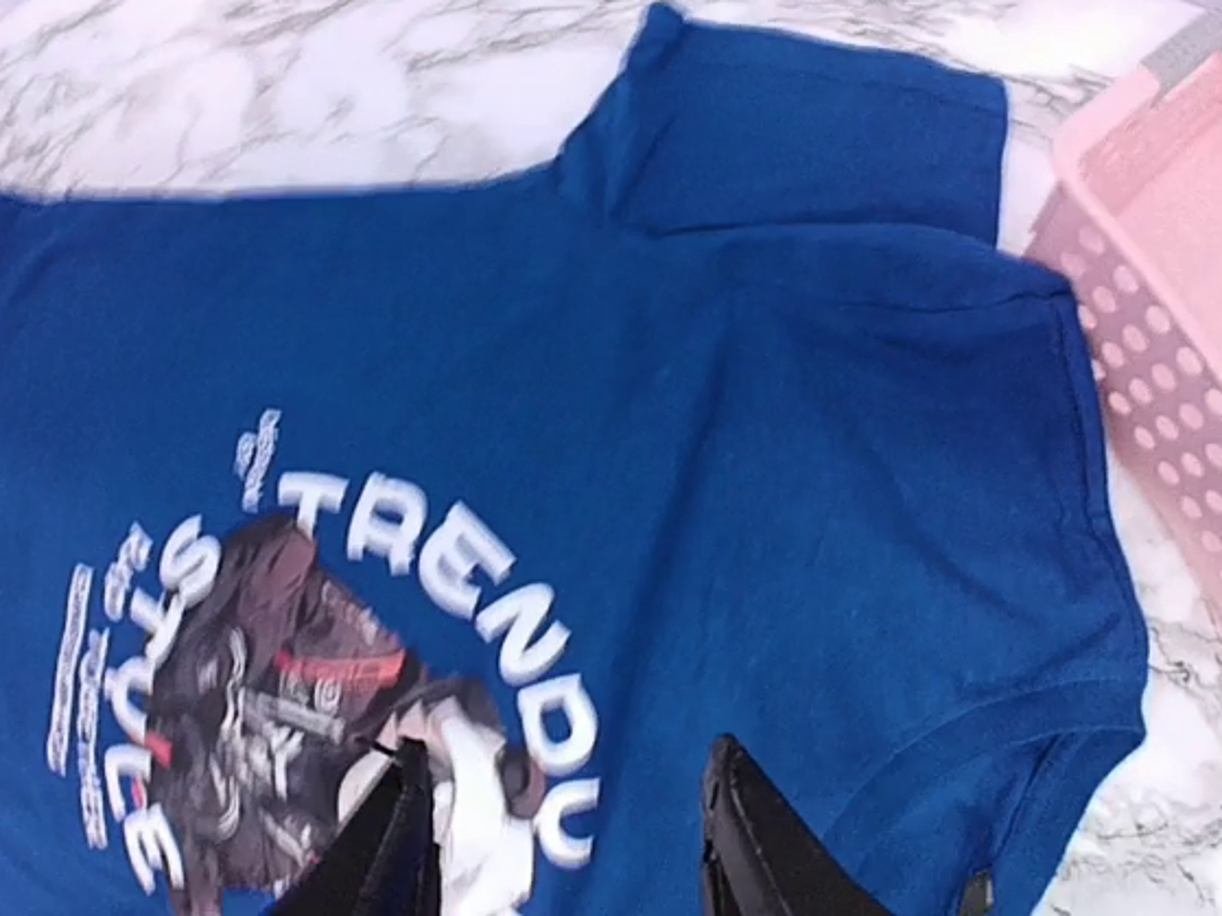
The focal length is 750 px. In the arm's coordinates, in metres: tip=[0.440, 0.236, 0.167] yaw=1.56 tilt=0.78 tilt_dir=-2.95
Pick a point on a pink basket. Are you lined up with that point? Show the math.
Pink basket: at (1146, 226)
Where the gripper would land if lowered vertically: (654, 691)
Offset right in the picture ≈ 0.221 m
Offset up in the picture ≈ 0.156 m
Picture right, in the arm's axes = (cos(yaw), sin(yaw)) = (cos(1.56), sin(1.56)) = (0.011, 1.000)
Picture up, in the arm's axes = (-sin(yaw), cos(yaw)) = (-1.000, 0.011)
Move = offset right · picture right + offset up · picture up = 0.221 · (0.011, 1.000) + 0.156 · (-1.000, 0.011) = (-0.154, 0.223) m
New position = tip + move = (0.440, 0.236) + (-0.154, 0.223) = (0.286, 0.459) m
Distance to move = √((-0.154)² + 0.223²) = 0.271 m
Lined up (within 0.02 m)? 0.271 ≥ 0.02, so no
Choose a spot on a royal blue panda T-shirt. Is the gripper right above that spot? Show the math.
Royal blue panda T-shirt: at (562, 473)
Where the gripper would land if lowered vertically: (654, 691)
Offset right in the picture ≈ -0.028 m
Offset up in the picture ≈ 0.074 m
Picture right, in the arm's axes = (cos(yaw), sin(yaw)) = (cos(1.56), sin(1.56)) = (0.011, 1.000)
Picture up, in the arm's axes = (-sin(yaw), cos(yaw)) = (-1.000, 0.011)
Move = offset right · picture right + offset up · picture up = -0.028 · (0.011, 1.000) + 0.074 · (-1.000, 0.011) = (-0.074, -0.027) m
New position = tip + move = (0.440, 0.236) + (-0.074, -0.027) = (0.366, 0.209) m
Distance to move = √((-0.074)² + (-0.027)²) = 0.079 m
Lined up (within 0.02 m)? 0.079 ≥ 0.02, so no
